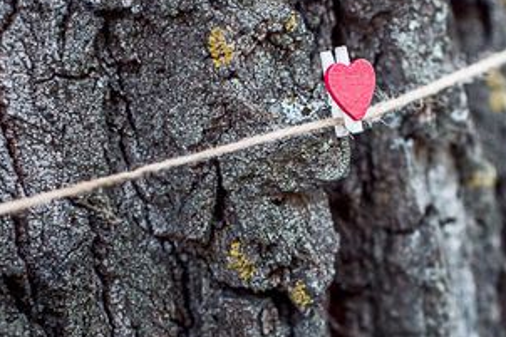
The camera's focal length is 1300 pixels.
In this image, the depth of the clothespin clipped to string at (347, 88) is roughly five hundred nineteen millimetres.
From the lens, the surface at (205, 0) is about five hundred six millimetres away.
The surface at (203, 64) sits five hundred nine millimetres from the camera.
